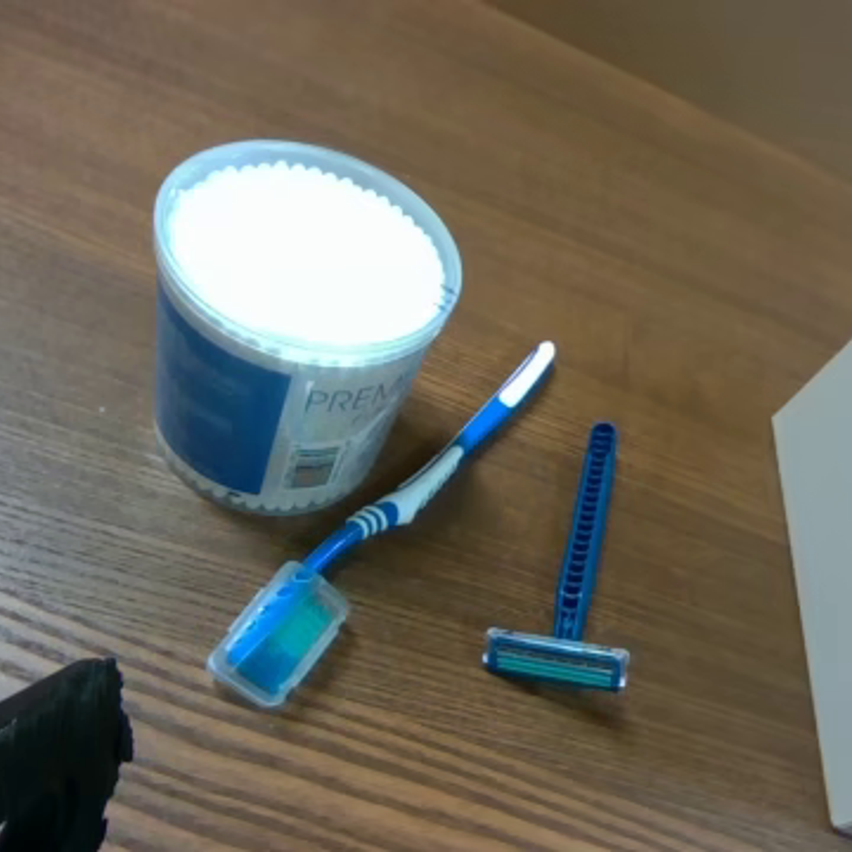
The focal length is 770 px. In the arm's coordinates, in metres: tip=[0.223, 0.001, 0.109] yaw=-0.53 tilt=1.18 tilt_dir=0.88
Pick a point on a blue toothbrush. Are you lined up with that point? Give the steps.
Blue toothbrush: pixel (422, 488)
Spot straight below the gripper: below the image
Error right in the image ≈ 0.019 m
Error up in the image ≈ 0.114 m
Image right, in the arm's axes = (cos(yaw), sin(yaw)) = (cos(-0.53), sin(-0.53)) = (0.863, -0.506)
Image up, in the arm's axes = (-sin(yaw), cos(yaw)) = (0.506, 0.863)
Move = error right × image right + error up × image up = 0.019 × (0.863, -0.506) + 0.114 × (0.506, 0.863) = (0.074, 0.089) m
Goal = tip + move = (0.223, 0.001) + (0.074, 0.089) = (0.297, 0.090) m
Length of the move = √(0.074² + 0.089²) = 0.116 m
Lined up (within 0.02 m)? 0.116 ≥ 0.02, so no
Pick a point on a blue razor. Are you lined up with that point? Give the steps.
Blue razor: pixel (573, 569)
Spot straight below the gripper: below the image
Error right in the image ≈ 0.075 m
Error up in the image ≈ 0.097 m
Image right, in the arm's axes = (cos(yaw), sin(yaw)) = (cos(-0.53), sin(-0.53)) = (0.863, -0.506)
Image up, in the arm's axes = (-sin(yaw), cos(yaw)) = (0.506, 0.863)
Move = error right × image right + error up × image up = 0.075 × (0.863, -0.506) + 0.097 × (0.506, 0.863) = (0.114, 0.046) m
Goal = tip + move = (0.223, 0.001) + (0.114, 0.046) = (0.337, 0.047) m
Length of the move = √(0.114² + 0.046²) = 0.123 m
Lined up (within 0.02 m)? 0.123 ≥ 0.02, so no
